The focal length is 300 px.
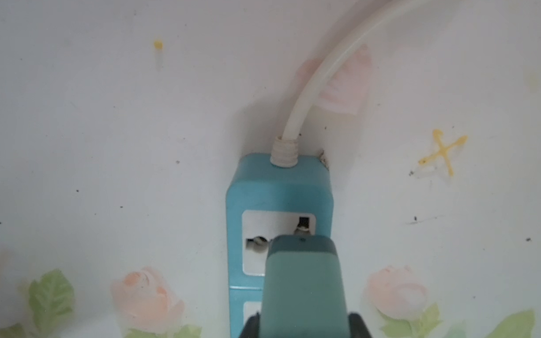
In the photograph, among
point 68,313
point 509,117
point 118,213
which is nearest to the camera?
point 509,117

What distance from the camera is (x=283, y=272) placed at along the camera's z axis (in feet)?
0.335

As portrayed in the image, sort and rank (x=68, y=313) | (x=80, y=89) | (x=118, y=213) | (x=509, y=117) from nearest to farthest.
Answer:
(x=509, y=117) < (x=80, y=89) < (x=118, y=213) < (x=68, y=313)

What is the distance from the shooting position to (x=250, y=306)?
0.504 feet

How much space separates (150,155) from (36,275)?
0.378 ft

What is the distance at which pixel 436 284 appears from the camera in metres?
0.180

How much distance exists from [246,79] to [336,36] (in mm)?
48

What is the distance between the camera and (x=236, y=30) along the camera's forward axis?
14.0 cm

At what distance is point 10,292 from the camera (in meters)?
0.216

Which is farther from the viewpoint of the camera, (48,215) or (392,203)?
(48,215)

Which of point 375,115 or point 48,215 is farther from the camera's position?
point 48,215

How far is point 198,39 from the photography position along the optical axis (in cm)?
14.4

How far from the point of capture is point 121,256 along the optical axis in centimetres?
19.6

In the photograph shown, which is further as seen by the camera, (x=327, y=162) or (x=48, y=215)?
(x=48, y=215)

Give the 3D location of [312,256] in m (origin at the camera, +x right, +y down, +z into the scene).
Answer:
(0.016, 0.029, 0.107)

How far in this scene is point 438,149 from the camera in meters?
0.149

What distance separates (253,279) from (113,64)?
0.119m

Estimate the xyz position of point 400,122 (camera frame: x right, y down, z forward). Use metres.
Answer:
(0.068, -0.022, 0.146)

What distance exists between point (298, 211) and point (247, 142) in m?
0.047

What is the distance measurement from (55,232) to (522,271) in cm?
28.6

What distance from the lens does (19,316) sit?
22.4 centimetres

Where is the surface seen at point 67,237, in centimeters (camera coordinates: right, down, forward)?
(-12.1, 3.8, 19.5)

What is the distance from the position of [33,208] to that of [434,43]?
23.5 centimetres
